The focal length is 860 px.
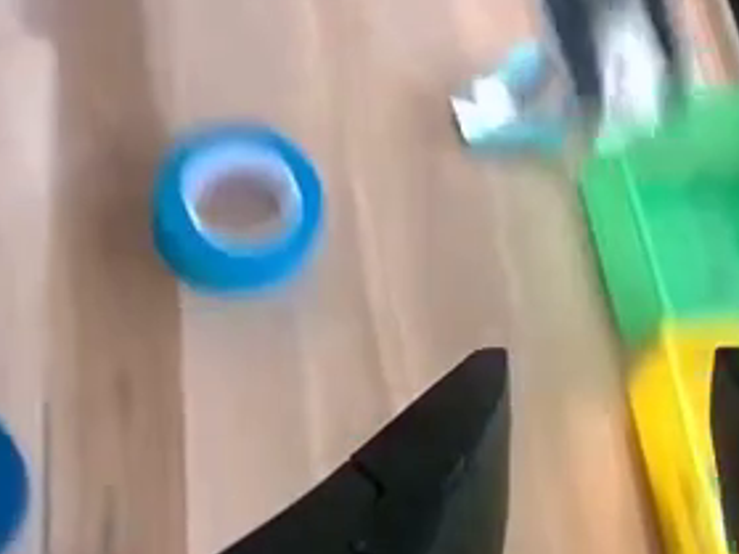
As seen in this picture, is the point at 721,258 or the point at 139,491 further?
the point at 721,258

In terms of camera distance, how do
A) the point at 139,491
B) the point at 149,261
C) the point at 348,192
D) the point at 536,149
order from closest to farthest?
the point at 139,491, the point at 149,261, the point at 348,192, the point at 536,149

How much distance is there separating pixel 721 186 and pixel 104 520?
12.81 inches

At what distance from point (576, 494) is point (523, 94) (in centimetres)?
19.5

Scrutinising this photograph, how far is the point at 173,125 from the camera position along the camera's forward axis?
14.67 inches

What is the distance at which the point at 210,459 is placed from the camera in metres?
0.327

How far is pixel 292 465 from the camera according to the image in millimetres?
333

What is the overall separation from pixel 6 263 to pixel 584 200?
0.243m

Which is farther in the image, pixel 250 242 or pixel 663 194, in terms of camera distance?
pixel 663 194

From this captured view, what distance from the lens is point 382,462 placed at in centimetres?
7.6

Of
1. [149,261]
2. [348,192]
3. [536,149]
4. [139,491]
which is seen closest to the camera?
[139,491]

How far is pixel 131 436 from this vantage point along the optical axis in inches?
12.76

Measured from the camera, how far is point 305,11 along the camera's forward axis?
1.350 ft

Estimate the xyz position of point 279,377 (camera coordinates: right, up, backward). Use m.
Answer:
(-0.032, -0.038, -0.344)

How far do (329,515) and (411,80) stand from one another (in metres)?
0.363

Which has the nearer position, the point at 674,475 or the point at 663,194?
the point at 674,475

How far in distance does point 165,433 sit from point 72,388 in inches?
1.38

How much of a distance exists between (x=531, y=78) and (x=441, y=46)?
0.048m

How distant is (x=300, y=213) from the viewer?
1.122ft

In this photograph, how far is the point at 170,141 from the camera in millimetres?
370

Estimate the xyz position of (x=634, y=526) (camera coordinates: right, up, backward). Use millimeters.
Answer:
(112, -106, -354)

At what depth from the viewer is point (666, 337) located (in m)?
0.326

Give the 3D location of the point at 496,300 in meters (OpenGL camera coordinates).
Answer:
(0.057, -0.010, -0.378)
